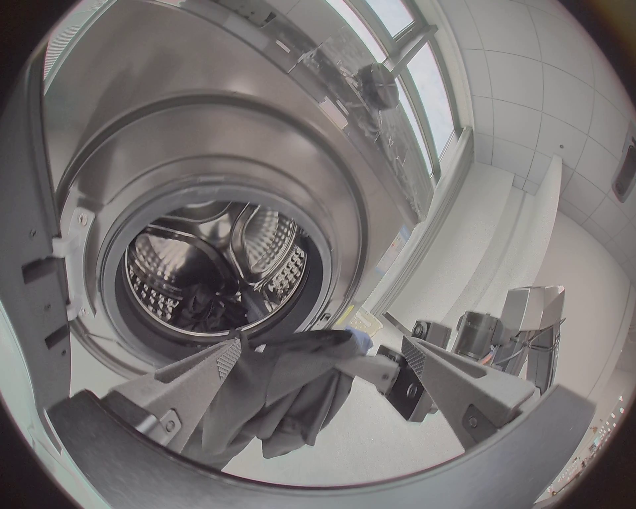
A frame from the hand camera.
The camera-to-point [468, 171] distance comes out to 74 inches.
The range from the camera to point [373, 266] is 13 inches.
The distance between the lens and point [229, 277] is 19 inches.
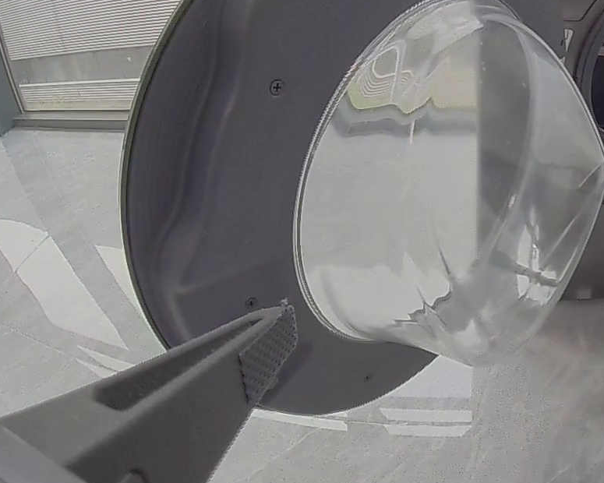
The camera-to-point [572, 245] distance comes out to 12 inches.
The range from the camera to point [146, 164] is 8 inches.
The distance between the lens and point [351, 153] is 9 inches.
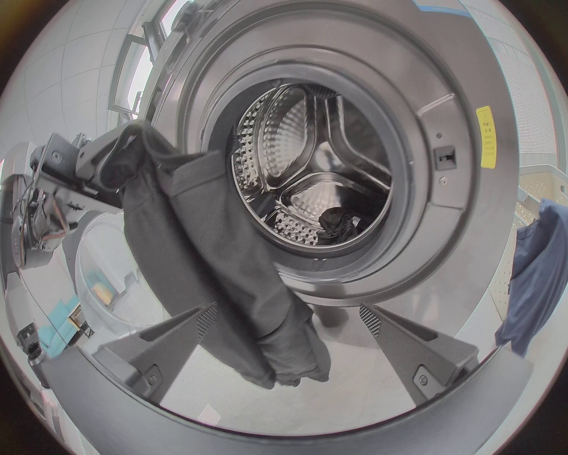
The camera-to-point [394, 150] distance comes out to 4 inches.
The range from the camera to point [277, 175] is 21 inches.
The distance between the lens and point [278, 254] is 13 inches.
